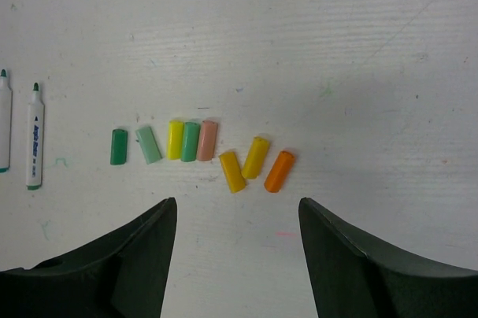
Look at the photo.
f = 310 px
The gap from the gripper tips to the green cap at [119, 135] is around 6 inches.
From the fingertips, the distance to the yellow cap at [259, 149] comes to 3 inches.
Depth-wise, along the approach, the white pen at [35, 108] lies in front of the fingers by 5 inches.
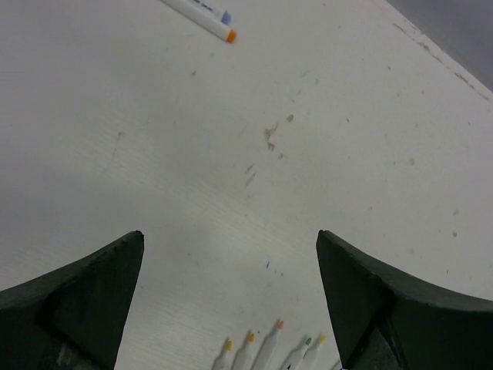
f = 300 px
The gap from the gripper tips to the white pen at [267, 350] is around 7 inches.
